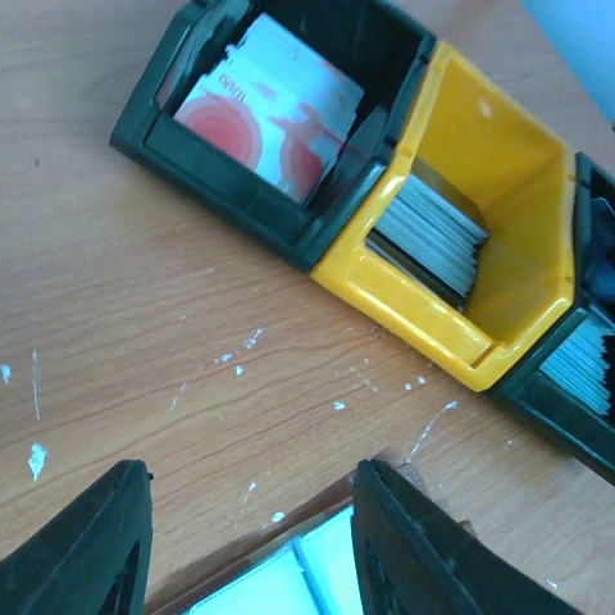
horizontal and vertical gripper correction for the yellow bin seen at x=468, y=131 = Right 14.9 cm; up 3.9 cm
the yellow bin z-depth = 34.1 cm
